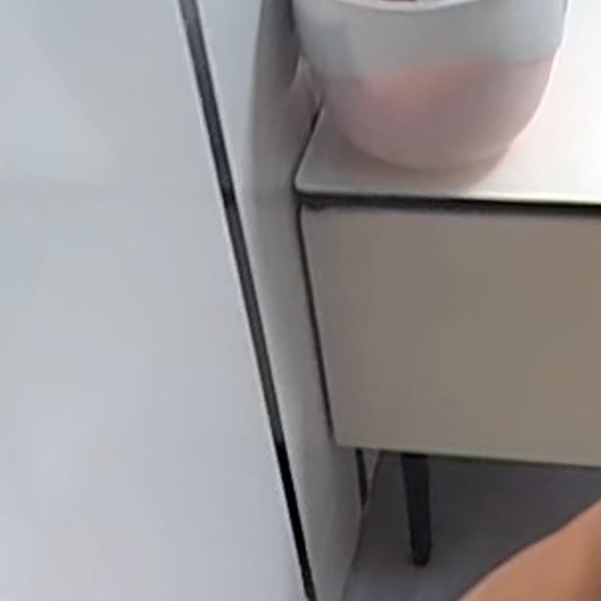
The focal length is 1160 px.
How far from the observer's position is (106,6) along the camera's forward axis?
0.67 metres

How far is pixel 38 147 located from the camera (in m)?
0.77

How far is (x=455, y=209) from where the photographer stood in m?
0.74

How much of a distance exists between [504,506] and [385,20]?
553 millimetres

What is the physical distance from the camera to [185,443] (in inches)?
37.43

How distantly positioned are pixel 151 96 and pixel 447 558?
1.824 feet

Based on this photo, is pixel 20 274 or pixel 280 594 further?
pixel 280 594

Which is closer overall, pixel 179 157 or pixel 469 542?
pixel 179 157

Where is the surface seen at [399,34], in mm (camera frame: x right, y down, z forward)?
(56, -149, 656)

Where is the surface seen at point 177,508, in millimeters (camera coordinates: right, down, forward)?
(-104, 177, 985)

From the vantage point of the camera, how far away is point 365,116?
0.73 metres

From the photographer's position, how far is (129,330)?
0.88 m

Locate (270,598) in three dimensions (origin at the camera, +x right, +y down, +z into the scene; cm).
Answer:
(-2.7, 26.9, 104.0)

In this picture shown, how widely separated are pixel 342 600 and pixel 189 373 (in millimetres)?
286

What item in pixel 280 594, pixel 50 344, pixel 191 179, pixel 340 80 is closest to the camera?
pixel 340 80

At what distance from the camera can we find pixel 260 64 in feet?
2.44

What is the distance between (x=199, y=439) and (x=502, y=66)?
16.24 inches

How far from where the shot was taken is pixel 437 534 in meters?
1.07

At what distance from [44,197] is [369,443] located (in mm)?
310

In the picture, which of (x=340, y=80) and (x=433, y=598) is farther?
(x=433, y=598)

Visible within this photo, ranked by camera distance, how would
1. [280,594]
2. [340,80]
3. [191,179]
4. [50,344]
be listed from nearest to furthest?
[340,80], [191,179], [50,344], [280,594]

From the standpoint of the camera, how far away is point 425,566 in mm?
1049

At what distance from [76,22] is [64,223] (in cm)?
17.2
